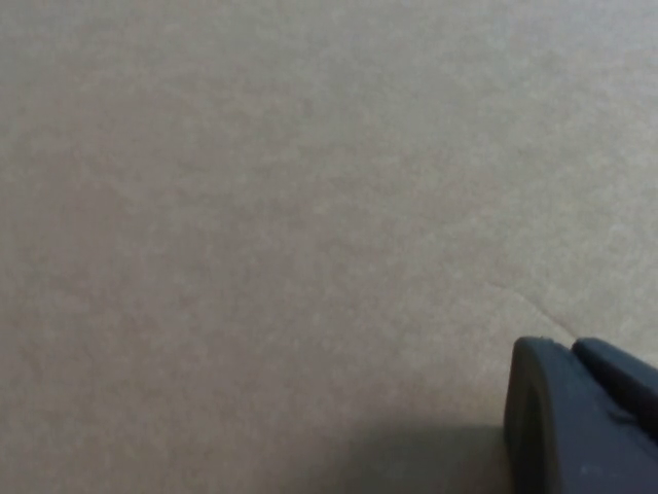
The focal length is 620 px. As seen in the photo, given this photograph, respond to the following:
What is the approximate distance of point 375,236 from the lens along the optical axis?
0.509 feet

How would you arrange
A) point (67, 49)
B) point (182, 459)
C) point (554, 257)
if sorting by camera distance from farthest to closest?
point (67, 49)
point (554, 257)
point (182, 459)

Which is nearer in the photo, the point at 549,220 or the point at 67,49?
the point at 549,220

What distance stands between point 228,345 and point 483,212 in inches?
2.90

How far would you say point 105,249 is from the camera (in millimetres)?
149

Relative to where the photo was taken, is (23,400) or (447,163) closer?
(23,400)

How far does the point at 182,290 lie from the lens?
0.142 m

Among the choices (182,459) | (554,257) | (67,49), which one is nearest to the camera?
(182,459)

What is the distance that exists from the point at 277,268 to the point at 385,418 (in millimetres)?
44

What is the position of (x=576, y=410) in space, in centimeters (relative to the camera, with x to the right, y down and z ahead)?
(3.4, 2.2, 8.8)

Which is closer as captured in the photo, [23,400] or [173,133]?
[23,400]

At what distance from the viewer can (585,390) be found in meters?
0.094

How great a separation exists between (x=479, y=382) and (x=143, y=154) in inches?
4.26

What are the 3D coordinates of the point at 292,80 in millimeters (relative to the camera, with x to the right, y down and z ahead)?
(-12, -53, 194)

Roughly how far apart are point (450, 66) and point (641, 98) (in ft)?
0.194

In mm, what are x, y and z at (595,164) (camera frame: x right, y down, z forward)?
(73, -25, 175)

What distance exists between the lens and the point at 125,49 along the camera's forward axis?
20.1 centimetres

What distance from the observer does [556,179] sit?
17.1 cm

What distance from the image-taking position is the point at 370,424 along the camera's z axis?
0.122 m

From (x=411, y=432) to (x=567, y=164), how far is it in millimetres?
94

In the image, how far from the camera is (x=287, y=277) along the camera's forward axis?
0.478 feet

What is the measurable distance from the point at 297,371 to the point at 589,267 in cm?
7.5

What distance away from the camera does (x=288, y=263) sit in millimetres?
149
